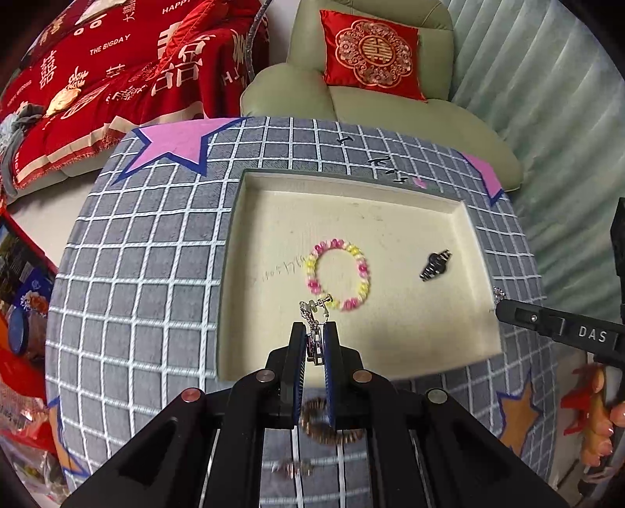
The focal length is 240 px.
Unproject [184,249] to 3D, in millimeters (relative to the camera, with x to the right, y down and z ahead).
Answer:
(-136, -19, 224)

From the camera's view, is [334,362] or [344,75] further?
[344,75]

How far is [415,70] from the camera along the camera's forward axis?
65.6cm

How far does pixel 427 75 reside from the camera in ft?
2.355

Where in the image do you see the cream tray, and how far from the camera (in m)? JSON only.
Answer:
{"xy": [250, 188], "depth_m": 0.255}

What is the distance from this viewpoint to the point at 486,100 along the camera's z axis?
0.692 meters

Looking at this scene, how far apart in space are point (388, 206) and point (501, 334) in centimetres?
21.1

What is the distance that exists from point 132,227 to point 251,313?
0.597 ft

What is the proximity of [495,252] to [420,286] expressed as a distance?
0.184 meters

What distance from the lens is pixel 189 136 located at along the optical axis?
0.299 m

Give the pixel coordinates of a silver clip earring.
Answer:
(315, 313)

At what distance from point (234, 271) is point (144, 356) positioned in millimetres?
124

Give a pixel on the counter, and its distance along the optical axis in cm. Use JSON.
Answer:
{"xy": [137, 254], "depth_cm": 21.0}

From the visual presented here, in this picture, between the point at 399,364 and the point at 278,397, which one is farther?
the point at 399,364

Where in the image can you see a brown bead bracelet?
[328,428]

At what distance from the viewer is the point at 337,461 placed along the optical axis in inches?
6.42

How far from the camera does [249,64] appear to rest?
522mm

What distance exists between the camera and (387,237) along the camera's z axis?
0.265 meters

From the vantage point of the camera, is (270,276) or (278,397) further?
(270,276)

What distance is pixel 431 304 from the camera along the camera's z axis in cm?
23.9

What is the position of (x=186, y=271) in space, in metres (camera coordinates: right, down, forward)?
(-0.127, 0.004, 0.214)
